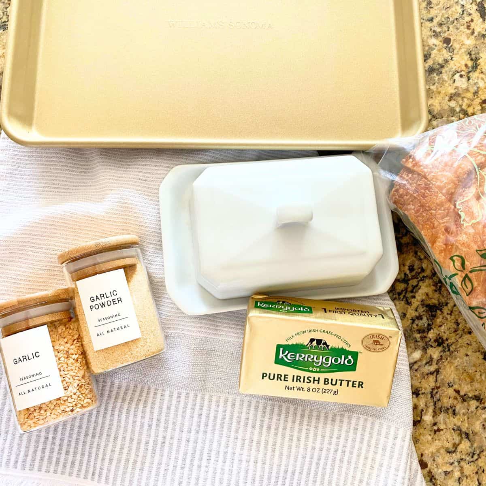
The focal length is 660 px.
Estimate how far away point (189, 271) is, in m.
0.50
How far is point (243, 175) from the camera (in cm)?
47.8
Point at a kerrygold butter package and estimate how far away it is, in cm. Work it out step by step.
Pixel: (320, 350)
Edges: (244, 344), (395, 357)
Size in the image = √((395 − 244)² + (357 − 344)²) = 152 px
Physical size ≈ 10.7 cm
Depth = focal length × physical size ÷ size in the image = 660 × 10.7 ÷ 152 = 46.5 cm
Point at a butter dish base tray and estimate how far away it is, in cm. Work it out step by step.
Pixel: (188, 257)
Edges: (163, 242), (396, 253)
Size in the image = √((396 − 163)² + (253 − 242)²) = 233 px
Physical size ≈ 17.9 cm
Depth = focal length × physical size ÷ size in the image = 660 × 17.9 ÷ 233 = 50.7 cm
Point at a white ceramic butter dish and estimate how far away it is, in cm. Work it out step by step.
Pixel: (274, 231)
Edges: (163, 236), (391, 225)
Size in the image = √((391 − 163)² + (236 − 225)²) = 228 px
Physical size ≈ 16.5 cm
Depth = focal length × physical size ÷ size in the image = 660 × 16.5 ÷ 228 = 47.8 cm
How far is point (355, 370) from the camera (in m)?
0.46
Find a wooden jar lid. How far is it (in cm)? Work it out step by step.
Pixel: (98, 247)
Edges: (57, 257), (138, 236)
Size in the image = √((138 − 57)² + (257 − 236)²) = 84 px
Physical size ≈ 6.0 cm
Depth = focal length × physical size ÷ size in the image = 660 × 6.0 ÷ 84 = 47.1 cm
